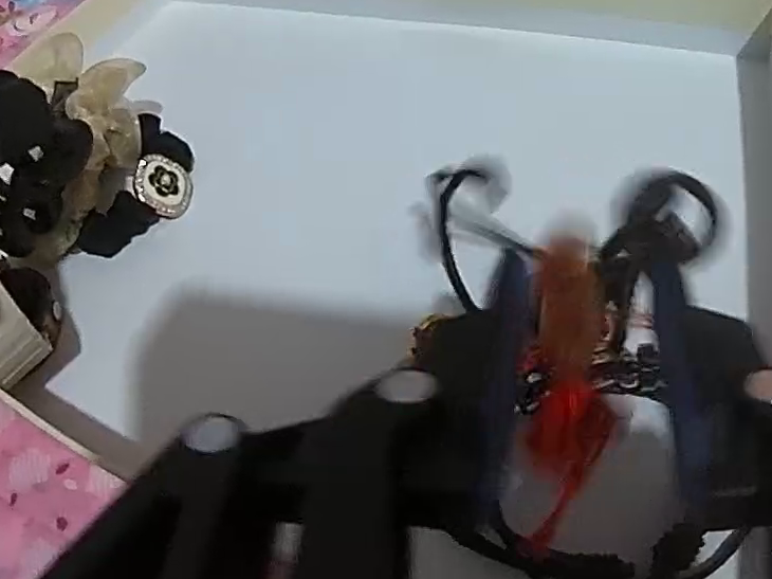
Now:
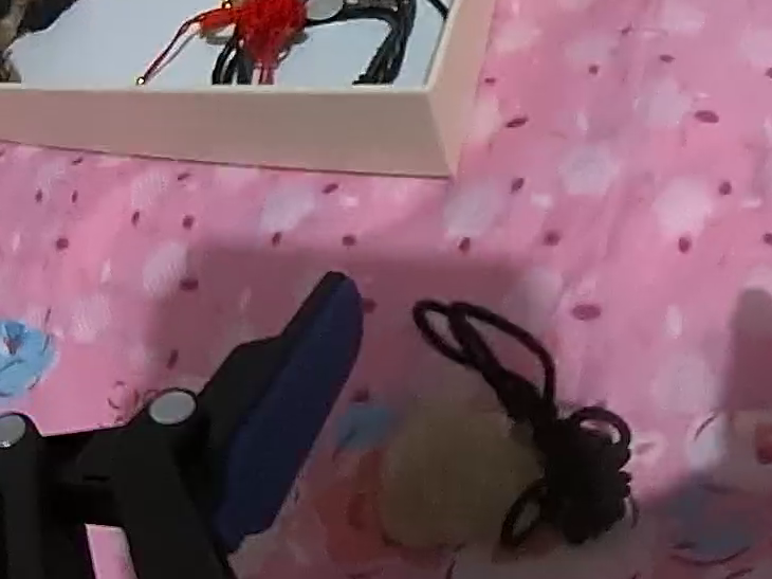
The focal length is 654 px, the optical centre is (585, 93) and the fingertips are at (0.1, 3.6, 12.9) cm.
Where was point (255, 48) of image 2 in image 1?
[545, 452]
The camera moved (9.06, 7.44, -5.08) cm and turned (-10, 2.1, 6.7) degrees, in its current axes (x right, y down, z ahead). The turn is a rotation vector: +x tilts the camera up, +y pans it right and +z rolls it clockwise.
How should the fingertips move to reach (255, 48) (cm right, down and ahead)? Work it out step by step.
In image 1: (545, 452)
Lens distortion: too large to triangulate
Depth ~ 18.5 cm
Right of the camera ~ -10.3 cm
Down from the camera ~ -1.4 cm
From the fingertips = (right, down, depth) - fingertips = (-10.3, -1.4, 18.5) - (0.1, 3.6, 12.9) = (-10.4, -5.0, 5.6) cm
Between the fingers? no
